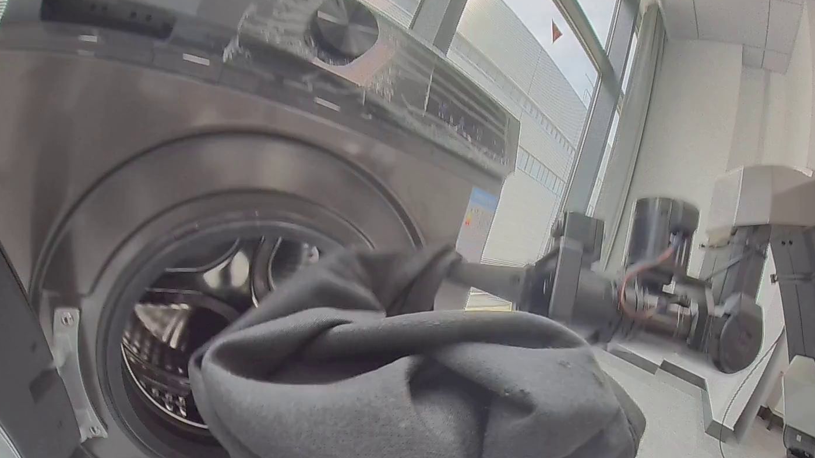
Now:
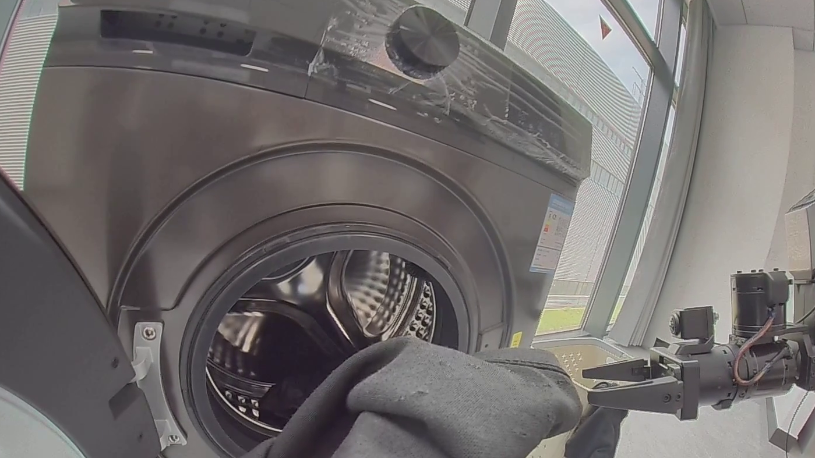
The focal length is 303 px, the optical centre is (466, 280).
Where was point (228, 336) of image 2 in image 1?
[155, 331]
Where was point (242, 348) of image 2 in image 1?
[169, 343]
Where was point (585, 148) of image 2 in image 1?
[510, 144]
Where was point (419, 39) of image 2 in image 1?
[337, 28]
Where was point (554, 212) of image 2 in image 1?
[476, 206]
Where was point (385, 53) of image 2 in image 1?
[301, 40]
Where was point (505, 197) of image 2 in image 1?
[423, 188]
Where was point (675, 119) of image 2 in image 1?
[619, 124]
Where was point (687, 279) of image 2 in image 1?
hidden
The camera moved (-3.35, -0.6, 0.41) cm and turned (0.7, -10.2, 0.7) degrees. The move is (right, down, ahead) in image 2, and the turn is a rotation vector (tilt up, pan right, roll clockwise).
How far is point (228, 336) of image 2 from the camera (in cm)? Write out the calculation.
Same point in image 1: (155, 331)
Lens distortion: too large to triangulate
Estimated depth ≈ 46.0 cm
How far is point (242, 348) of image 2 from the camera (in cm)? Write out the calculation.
Same point in image 1: (169, 343)
Lens distortion: too large to triangulate
Estimated depth ≈ 48.2 cm
